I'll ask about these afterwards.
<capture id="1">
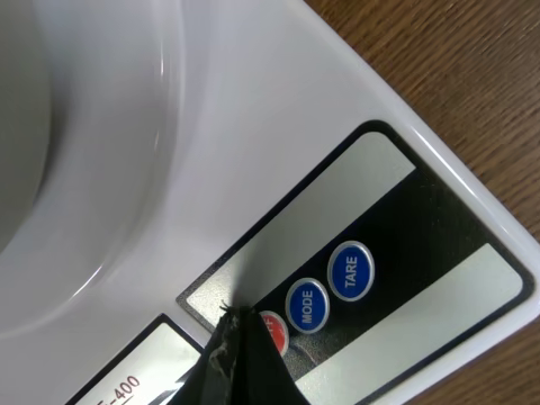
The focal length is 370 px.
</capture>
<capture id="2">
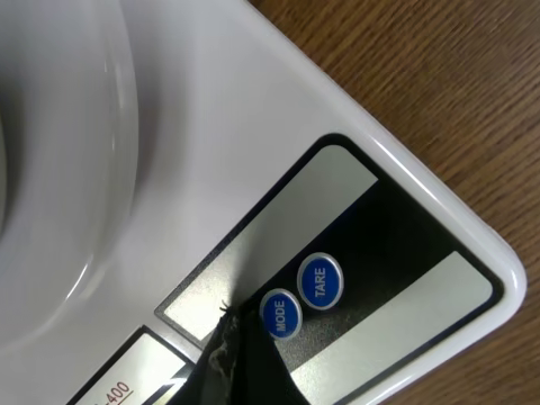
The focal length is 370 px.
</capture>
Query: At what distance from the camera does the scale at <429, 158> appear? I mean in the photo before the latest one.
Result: 81 mm
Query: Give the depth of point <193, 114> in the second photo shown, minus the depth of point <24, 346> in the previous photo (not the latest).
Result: -27 mm
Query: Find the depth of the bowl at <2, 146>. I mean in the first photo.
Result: 74 mm
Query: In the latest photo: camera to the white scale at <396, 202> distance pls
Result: 81 mm
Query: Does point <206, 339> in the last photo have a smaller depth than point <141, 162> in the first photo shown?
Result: No
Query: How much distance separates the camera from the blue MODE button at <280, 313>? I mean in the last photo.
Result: 94 mm
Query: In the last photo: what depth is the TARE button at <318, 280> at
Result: 89 mm
